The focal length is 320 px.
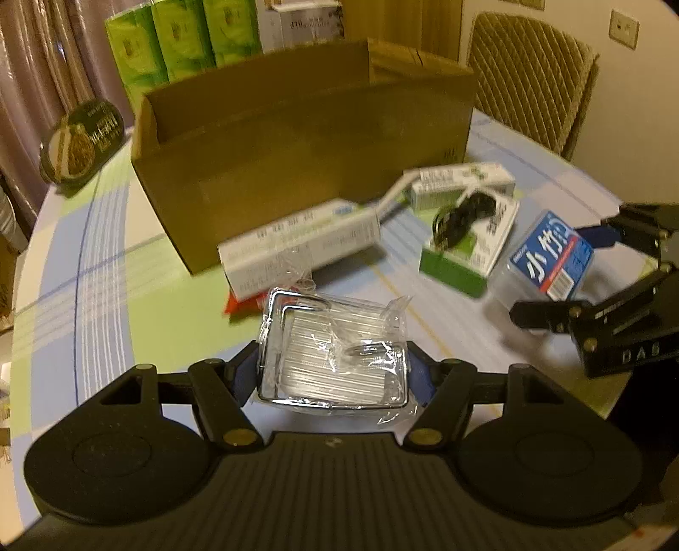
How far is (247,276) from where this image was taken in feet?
0.70

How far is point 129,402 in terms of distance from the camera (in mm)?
73

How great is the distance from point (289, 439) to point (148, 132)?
301 mm

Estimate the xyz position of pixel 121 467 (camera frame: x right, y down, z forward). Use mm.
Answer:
(-43, 39, 43)

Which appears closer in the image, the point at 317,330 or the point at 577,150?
the point at 317,330

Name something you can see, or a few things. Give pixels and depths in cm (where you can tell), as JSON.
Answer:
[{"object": "clear plastic bag", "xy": [335, 352]}, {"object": "green-sided box", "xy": [471, 254], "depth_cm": 22.8}, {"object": "open cardboard box", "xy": [306, 140], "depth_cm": 23.2}, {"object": "dark round-ended food package", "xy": [83, 140], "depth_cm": 39.2}, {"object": "long white carton", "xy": [297, 246], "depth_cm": 22.1}, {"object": "red packet", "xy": [242, 303], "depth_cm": 22.6}]

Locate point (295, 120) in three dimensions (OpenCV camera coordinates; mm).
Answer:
(-28, -111, 214)

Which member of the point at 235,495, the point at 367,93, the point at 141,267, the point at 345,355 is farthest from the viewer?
the point at 141,267

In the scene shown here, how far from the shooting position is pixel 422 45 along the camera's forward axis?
80.7 centimetres

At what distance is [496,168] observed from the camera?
0.31 meters

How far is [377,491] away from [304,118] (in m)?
0.23

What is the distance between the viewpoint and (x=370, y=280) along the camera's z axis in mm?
258

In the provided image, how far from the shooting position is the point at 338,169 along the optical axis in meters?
0.27

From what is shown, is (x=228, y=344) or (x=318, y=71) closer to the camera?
(x=228, y=344)

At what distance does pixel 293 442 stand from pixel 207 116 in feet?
1.35

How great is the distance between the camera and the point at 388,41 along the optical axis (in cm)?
75.0

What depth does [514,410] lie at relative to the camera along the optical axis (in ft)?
0.21
